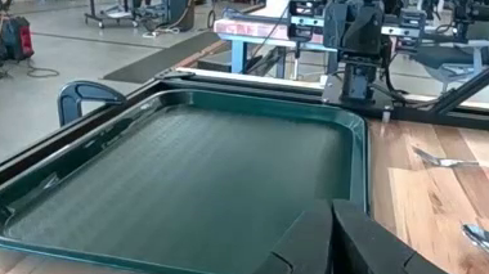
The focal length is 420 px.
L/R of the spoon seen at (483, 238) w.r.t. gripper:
right
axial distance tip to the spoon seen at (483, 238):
24.6 cm
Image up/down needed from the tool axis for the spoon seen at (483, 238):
down
